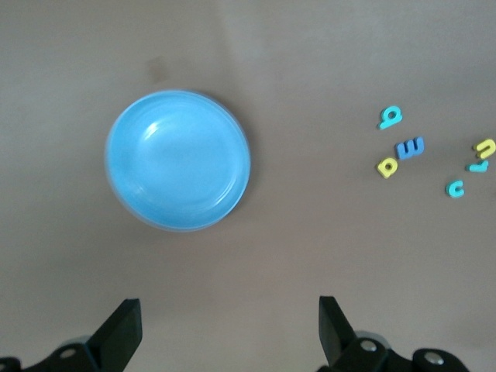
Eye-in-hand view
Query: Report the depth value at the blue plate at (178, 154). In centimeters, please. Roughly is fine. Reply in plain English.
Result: Its depth is about 43 centimetres.
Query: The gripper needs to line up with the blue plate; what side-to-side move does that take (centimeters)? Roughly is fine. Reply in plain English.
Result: Should be 9 centimetres to the left.
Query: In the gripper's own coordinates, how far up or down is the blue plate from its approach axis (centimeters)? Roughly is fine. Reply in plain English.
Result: The blue plate is 9 centimetres up.
